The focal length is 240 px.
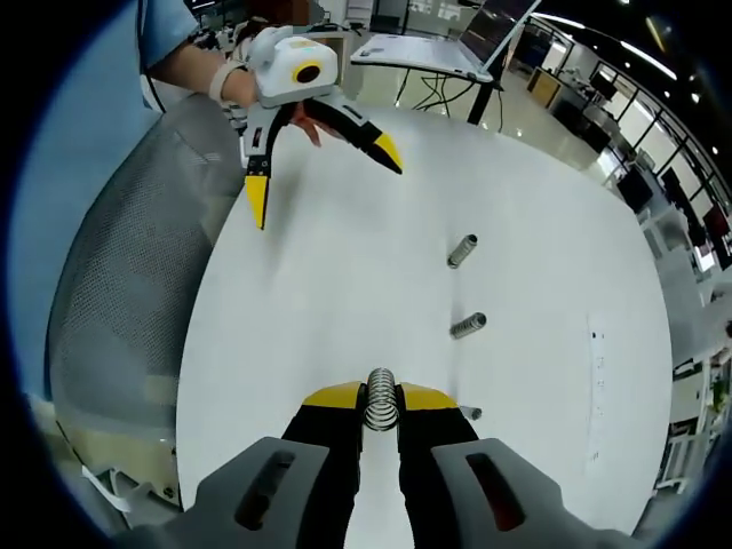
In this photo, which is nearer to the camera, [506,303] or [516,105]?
[506,303]

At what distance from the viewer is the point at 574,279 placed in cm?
30.8

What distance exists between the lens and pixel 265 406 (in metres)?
0.201

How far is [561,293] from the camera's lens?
293 mm

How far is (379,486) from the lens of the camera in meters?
0.179

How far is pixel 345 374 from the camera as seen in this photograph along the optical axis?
0.738 feet

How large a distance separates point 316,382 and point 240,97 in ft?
1.033

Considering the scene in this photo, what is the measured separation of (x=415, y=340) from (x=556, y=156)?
10.061 feet

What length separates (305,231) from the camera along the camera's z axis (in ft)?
0.935

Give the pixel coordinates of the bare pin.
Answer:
(469, 413)

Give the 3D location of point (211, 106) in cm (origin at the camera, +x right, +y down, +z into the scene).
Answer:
(-24.0, -25.3, 22.4)

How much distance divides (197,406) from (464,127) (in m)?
0.677

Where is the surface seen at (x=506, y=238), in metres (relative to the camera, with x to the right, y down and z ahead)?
(0.193, -0.061, 0.319)

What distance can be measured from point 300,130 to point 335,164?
0.431 feet

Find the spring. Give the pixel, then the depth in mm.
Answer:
[380, 398], 103 mm

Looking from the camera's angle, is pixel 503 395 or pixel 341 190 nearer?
pixel 503 395

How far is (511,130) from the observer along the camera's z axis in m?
1.957

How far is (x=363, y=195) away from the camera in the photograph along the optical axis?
318 millimetres

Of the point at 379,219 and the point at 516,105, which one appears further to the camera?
the point at 516,105

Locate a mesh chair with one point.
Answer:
(127, 287)
